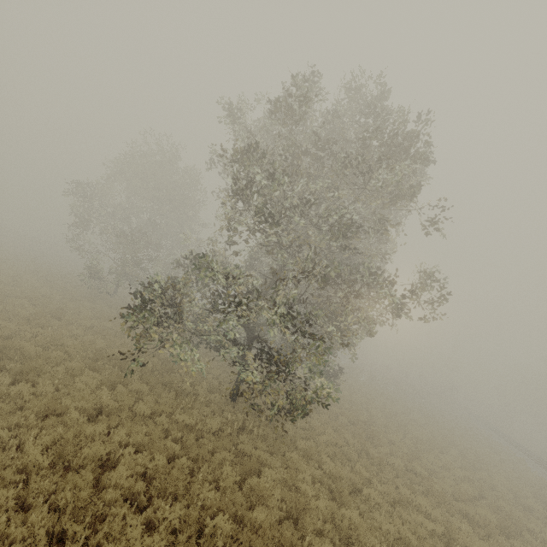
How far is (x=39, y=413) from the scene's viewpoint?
7520mm

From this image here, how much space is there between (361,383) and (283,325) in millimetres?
30455

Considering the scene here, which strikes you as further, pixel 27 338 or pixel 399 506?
pixel 27 338

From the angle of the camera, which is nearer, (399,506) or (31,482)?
(31,482)

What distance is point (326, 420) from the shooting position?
15.8 metres

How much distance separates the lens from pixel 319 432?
13.6 metres

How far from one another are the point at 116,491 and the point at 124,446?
2026 mm

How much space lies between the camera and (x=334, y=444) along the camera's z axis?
42.0ft

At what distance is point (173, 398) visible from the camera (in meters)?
10.3

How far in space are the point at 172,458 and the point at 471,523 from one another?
11966 millimetres

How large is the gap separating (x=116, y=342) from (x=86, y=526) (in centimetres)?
1202

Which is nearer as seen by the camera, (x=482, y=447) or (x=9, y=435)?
(x=9, y=435)

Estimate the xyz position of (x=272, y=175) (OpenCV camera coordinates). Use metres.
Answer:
(-0.04, -2.99, 8.34)

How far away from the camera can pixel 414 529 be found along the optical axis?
8445 millimetres

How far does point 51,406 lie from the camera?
7488mm

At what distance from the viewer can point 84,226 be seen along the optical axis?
25266mm

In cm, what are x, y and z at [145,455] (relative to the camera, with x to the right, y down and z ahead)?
(-350, 498, 749)

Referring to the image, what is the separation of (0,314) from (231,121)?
14.4 meters

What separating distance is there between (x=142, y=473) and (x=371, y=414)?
17.8 meters

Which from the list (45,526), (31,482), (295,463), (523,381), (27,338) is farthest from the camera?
(523,381)

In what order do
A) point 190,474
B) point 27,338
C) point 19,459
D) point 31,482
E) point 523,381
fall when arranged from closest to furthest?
point 31,482
point 19,459
point 190,474
point 27,338
point 523,381

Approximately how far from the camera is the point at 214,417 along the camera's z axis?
440 inches
